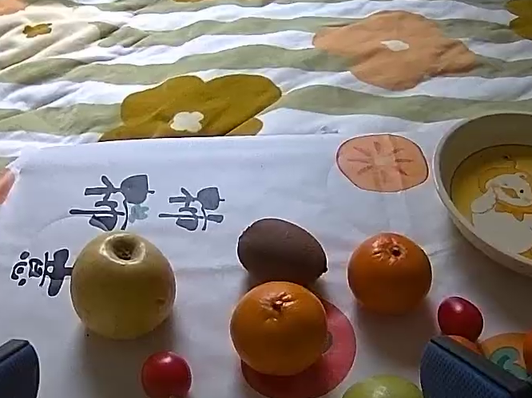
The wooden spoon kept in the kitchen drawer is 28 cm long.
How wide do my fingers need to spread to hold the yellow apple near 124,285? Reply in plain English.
7.1 cm, roughly.

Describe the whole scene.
Several fruits, including a pale yellow one, a brown one and some orange ones, sit on a white cloth printed with dark characters and fruit pictures. Small red round items and part of a green one are nearby, with a bowl at the right. Patterned bedding lies behind, and dark gripper tips show at the lower corners.

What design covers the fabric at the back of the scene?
It has large flowers over wavy green and white stripes.

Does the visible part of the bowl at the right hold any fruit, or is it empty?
It looks empty.

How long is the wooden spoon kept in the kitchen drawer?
The wooden spoon is 28 cm long.

